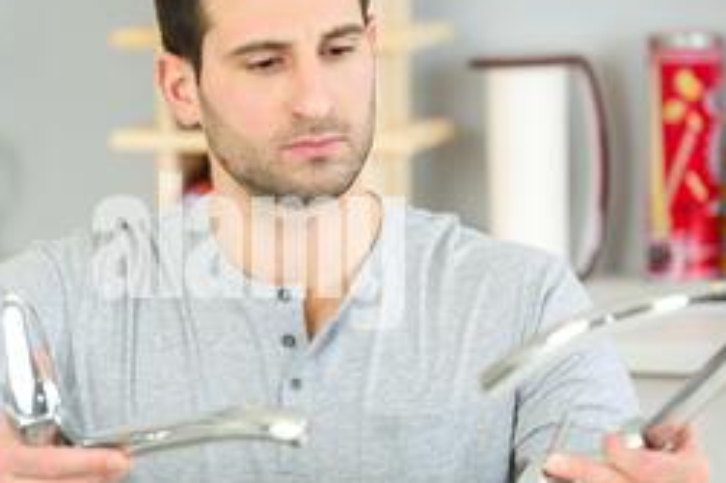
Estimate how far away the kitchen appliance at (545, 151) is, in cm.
332.2
